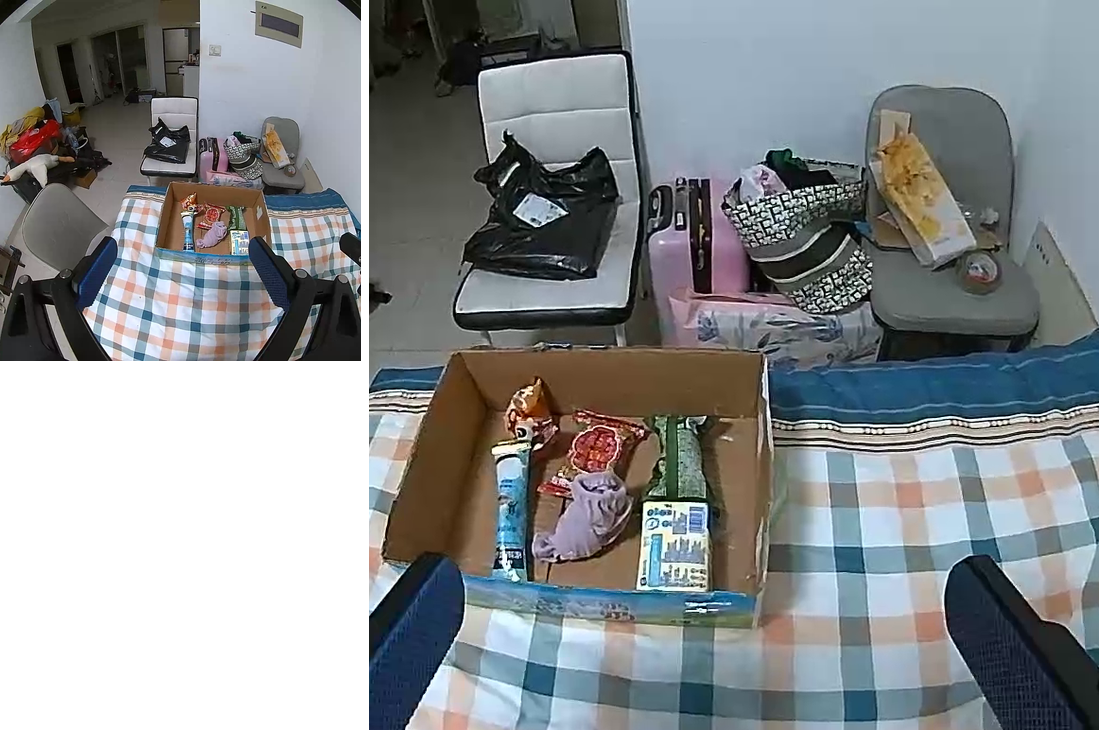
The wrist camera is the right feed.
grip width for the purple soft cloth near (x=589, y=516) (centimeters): 5
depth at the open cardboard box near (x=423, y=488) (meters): 0.52
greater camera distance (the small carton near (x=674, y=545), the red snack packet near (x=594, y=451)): red snack packet
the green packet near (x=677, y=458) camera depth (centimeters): 56
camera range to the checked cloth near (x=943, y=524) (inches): 22
